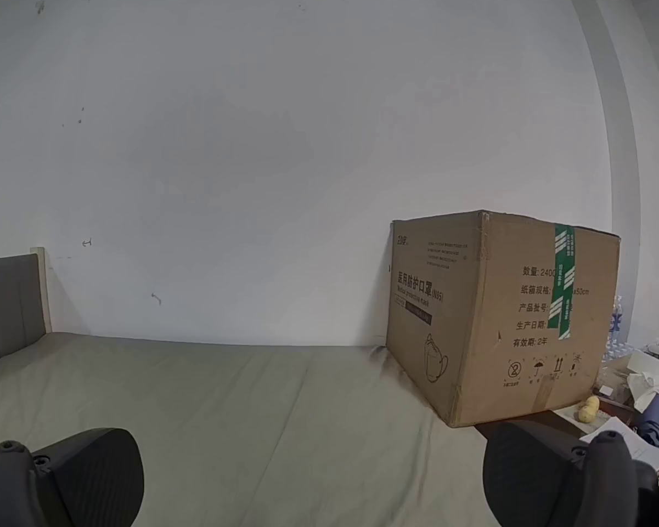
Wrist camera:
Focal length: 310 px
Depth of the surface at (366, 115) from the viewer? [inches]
around 45.8 in
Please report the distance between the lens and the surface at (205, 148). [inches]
around 43.2 in
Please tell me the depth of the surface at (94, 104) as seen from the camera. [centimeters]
around 100.0 cm
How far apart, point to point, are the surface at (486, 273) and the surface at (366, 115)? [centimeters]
around 84.3 cm
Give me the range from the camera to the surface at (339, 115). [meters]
around 1.151 m
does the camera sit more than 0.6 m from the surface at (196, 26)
yes
